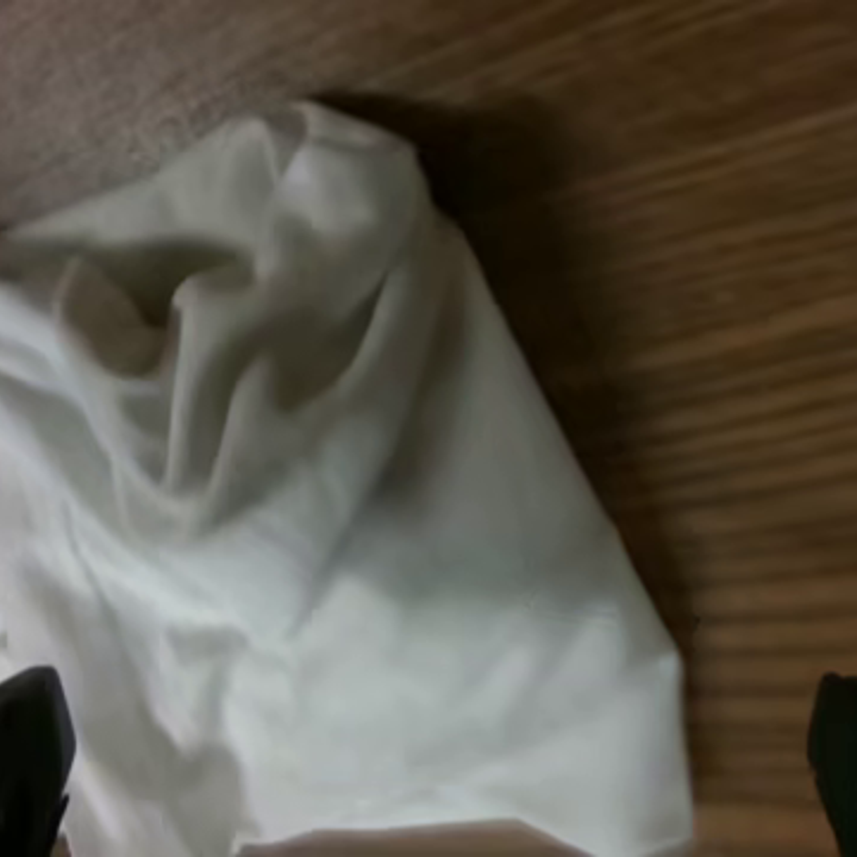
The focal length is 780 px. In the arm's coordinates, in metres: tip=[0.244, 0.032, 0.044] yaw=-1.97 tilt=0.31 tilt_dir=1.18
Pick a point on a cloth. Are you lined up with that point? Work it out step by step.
Cloth: at (234, 484)
Going straight down, the gripper lands at: (534, 531)
Error right in the picture ≈ -0.046 m
Error up in the picture ≈ 0.010 m
Picture right, in the arm's axes = (cos(yaw), sin(yaw)) = (cos(-1.97), sin(-1.97)) = (-0.389, -0.921)
Picture up, in the arm's axes = (-sin(yaw), cos(yaw)) = (0.921, -0.389)
Move = error right * picture right + error up * picture up = -0.046 * (-0.389, -0.921) + 0.010 * (0.921, -0.389) = (0.027, 0.038) m
New position = tip + move = (0.244, 0.032) + (0.027, 0.038) = (0.271, 0.070) m
Distance to move = sqrt(0.027^2 + 0.038^2) = 0.047 m
Lined up (within 0.02 m)? 0.047 >= 0.02, so no
